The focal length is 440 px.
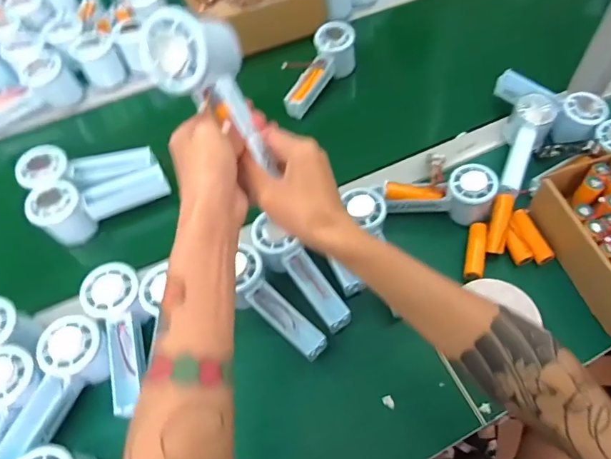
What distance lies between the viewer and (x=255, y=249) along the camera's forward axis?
495 millimetres

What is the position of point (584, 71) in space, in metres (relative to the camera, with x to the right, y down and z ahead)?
(0.401, -0.226, 0.599)

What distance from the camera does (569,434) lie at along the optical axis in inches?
11.25

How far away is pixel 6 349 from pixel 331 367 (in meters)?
0.324

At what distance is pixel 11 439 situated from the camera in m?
0.436

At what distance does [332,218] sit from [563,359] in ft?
0.681

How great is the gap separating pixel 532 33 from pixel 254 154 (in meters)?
0.894

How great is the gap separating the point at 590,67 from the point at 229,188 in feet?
1.813

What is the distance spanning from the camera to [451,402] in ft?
1.521

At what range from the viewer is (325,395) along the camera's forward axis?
1.675ft

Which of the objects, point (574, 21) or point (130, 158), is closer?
point (130, 158)

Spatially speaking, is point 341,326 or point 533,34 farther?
point 533,34

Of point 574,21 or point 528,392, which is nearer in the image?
point 528,392

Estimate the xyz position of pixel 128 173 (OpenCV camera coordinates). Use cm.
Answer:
(-23.5, -7.4, 64.8)

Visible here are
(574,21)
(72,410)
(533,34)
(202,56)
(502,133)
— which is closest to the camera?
(202,56)

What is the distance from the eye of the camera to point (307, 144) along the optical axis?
36.8cm

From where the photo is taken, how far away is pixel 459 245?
1.709 ft

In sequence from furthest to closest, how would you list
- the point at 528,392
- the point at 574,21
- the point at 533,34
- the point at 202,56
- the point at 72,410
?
the point at 533,34
the point at 574,21
the point at 72,410
the point at 202,56
the point at 528,392

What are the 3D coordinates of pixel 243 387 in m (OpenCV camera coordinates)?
(-0.068, 0.180, 0.504)

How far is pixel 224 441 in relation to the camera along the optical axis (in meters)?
0.313

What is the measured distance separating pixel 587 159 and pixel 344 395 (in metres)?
0.424

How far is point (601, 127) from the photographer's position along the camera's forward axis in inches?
21.27

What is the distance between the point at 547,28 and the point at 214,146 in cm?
91.8
